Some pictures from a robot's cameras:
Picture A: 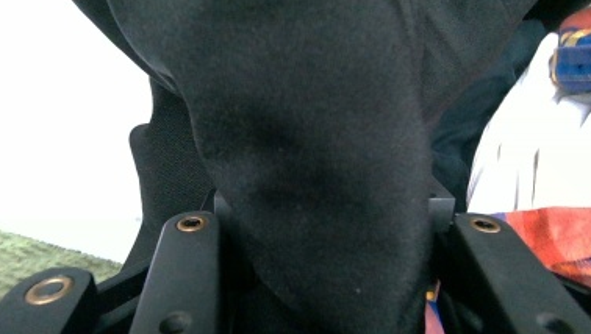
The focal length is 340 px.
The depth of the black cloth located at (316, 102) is 63 mm.
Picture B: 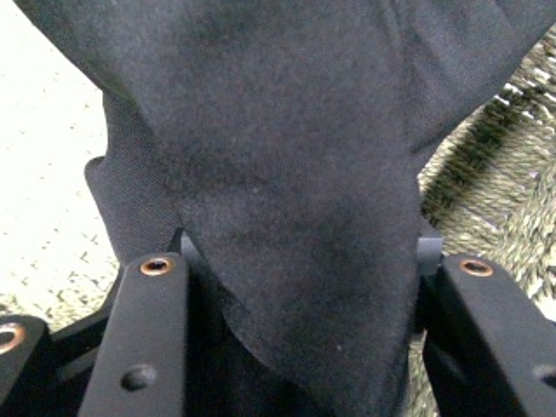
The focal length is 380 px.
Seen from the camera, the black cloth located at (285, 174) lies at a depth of 69 mm.
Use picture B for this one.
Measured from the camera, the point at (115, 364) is 53 mm away.
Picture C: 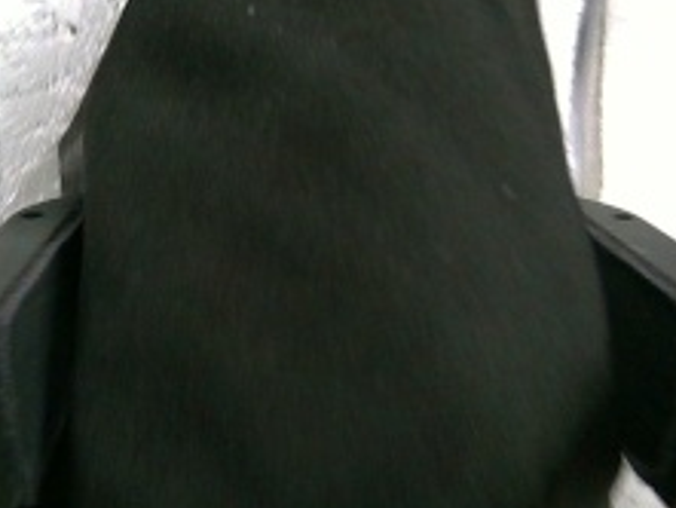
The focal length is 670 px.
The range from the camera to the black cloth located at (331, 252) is 72 mm.
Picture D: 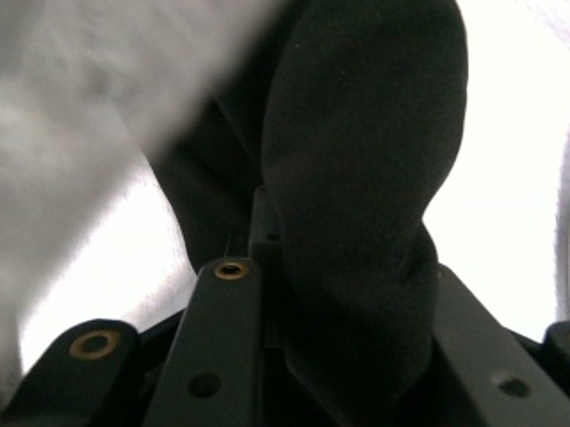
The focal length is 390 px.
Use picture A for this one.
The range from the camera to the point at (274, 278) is 73 mm.
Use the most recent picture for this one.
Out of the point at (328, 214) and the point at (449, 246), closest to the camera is the point at (328, 214).
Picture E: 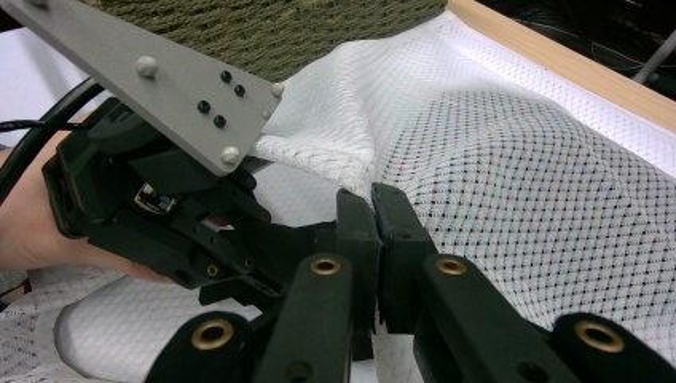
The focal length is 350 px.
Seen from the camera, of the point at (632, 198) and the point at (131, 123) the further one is the point at (632, 198).
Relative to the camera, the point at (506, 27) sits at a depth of 432 mm.
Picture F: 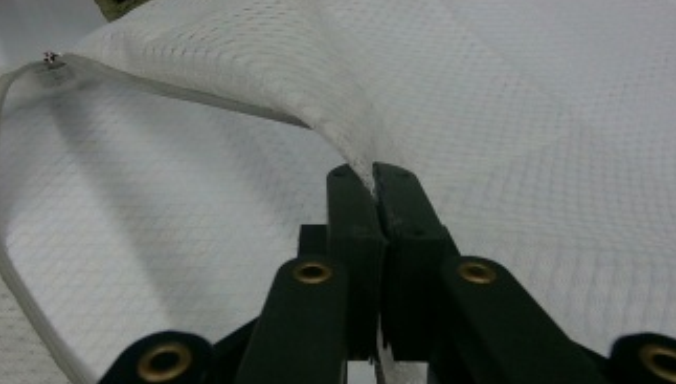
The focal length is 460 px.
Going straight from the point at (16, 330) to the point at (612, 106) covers 302 mm.
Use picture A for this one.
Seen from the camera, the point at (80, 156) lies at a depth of 235 mm.
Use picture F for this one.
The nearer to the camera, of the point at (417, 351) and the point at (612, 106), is the point at (417, 351).
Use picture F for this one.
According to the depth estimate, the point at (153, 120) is 230 mm from the camera.
